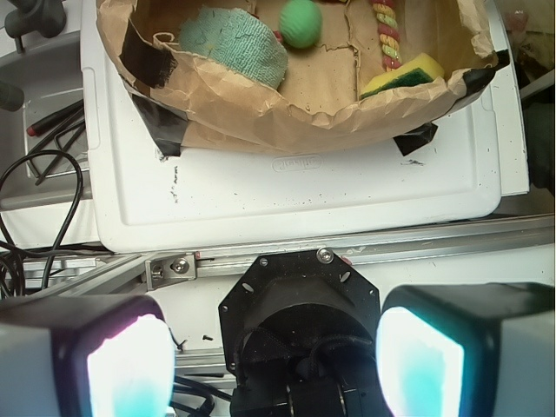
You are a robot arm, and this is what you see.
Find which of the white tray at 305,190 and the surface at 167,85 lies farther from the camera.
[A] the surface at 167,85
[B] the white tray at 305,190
B
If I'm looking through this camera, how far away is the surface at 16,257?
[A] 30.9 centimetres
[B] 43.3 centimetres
A
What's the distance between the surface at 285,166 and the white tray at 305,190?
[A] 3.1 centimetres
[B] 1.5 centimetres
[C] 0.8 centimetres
A
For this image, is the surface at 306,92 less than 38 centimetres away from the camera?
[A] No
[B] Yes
B
